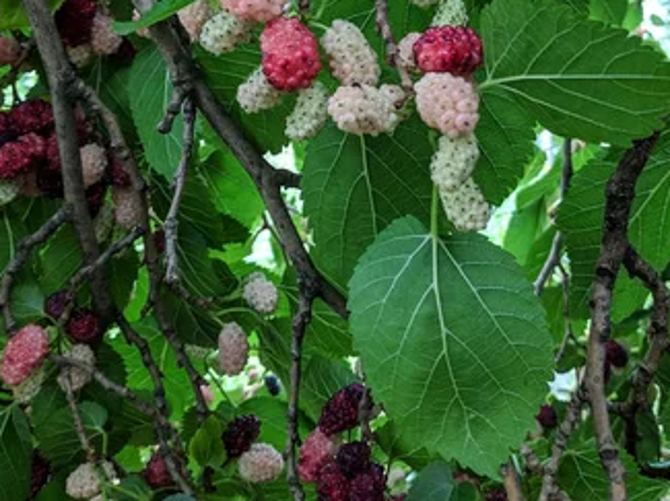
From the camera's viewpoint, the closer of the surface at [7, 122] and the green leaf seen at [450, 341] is the green leaf seen at [450, 341].
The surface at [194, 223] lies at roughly 62.2 centimeters from the camera.
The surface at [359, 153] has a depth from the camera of 46.8 centimeters.
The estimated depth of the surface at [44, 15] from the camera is 54.1 centimeters.
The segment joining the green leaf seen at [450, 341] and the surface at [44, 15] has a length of 19.2 centimeters.
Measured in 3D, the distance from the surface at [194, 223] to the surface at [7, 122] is 8.2 centimeters.
